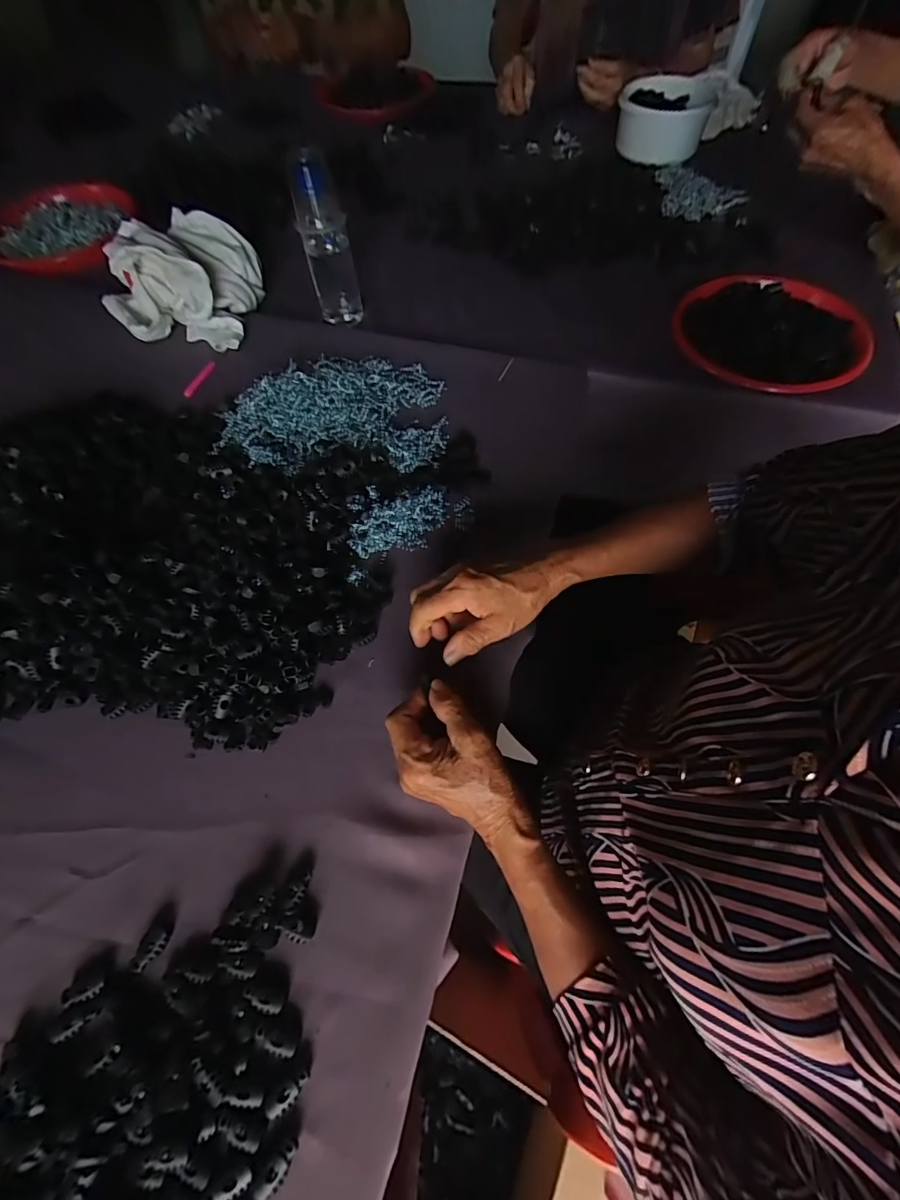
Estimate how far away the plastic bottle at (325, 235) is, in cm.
60.6
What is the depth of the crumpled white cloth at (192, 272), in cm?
63.4
